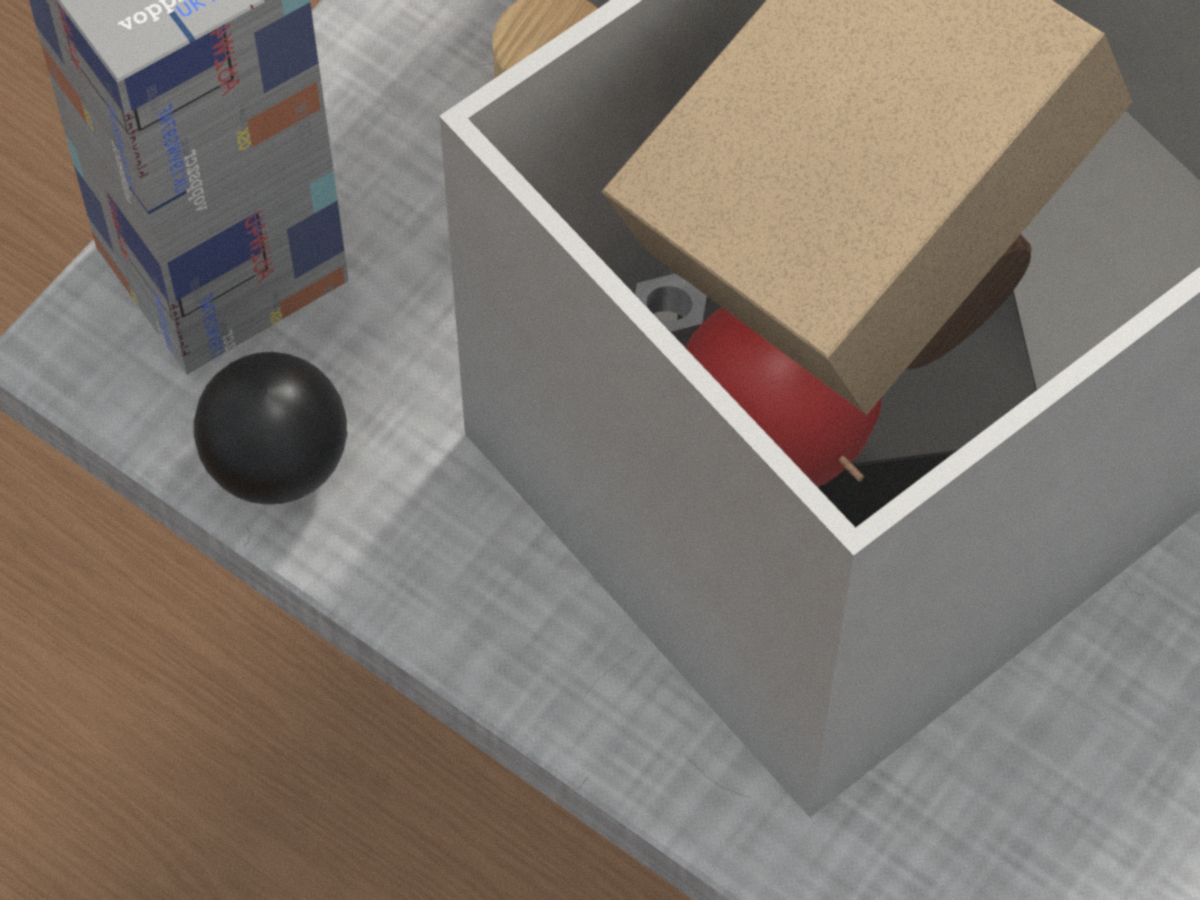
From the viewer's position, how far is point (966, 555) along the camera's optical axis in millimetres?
1035

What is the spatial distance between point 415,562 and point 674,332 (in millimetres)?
135

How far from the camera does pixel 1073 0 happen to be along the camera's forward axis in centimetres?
126.5

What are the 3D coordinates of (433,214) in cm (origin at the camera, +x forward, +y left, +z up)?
(126.4, 6.6, 9.3)

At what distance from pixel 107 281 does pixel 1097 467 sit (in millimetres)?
409

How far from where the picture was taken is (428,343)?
1.237m

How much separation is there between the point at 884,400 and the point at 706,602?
11.1 cm

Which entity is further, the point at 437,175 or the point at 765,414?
the point at 437,175

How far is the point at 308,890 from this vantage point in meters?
1.931

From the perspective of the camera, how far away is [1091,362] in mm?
983

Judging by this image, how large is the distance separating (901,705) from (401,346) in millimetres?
252

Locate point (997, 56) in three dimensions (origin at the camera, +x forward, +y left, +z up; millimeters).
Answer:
(1007, -125, 123)

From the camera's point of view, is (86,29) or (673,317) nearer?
(86,29)

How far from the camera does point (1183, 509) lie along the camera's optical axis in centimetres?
118.6

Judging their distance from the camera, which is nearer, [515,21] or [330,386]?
[330,386]

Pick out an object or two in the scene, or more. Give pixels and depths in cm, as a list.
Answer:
- ball [270,428]: 116.0 cm

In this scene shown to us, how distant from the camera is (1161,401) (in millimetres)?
1057

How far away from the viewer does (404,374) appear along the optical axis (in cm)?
123.1
